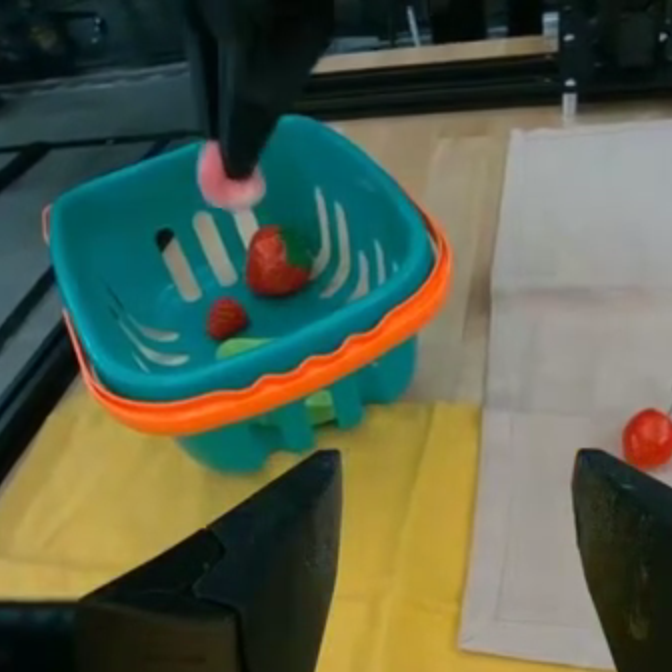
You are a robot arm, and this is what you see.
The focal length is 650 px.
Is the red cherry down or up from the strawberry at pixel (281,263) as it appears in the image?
Down.
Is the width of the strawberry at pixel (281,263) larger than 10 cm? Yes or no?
No.
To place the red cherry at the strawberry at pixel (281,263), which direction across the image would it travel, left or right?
Left.
